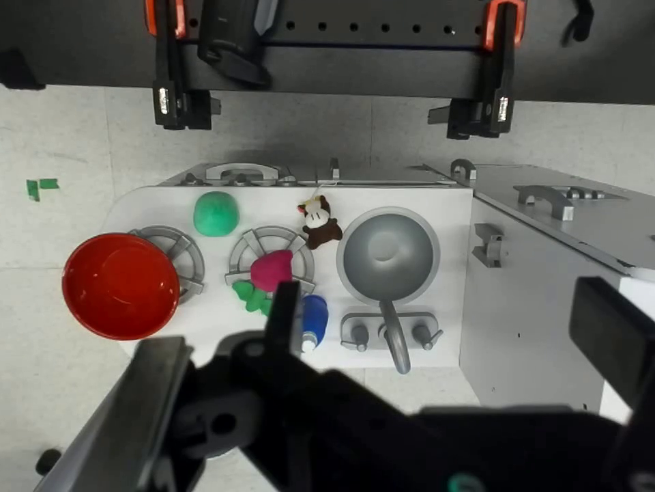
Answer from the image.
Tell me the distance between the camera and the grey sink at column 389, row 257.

810 millimeters

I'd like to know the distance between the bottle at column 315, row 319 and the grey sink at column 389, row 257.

158 millimeters

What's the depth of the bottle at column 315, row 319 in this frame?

766 millimeters

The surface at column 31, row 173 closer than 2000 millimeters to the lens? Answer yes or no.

Yes

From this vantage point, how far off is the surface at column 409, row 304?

810 millimeters

